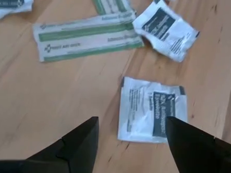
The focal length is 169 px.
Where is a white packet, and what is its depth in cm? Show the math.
Pixel: (152, 110)
Edge pixels: (150, 142), (156, 82)
Size in the image = √((156 - 150)² + (142 - 82)²) = 60 px
Actual size ≈ 4.9 cm
Distance = focal length · actual size / size in the image = 169 · 4.9 / 60 = 13.8 cm
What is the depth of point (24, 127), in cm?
11.1
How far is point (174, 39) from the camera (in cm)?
15.7
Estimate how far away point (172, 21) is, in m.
0.163
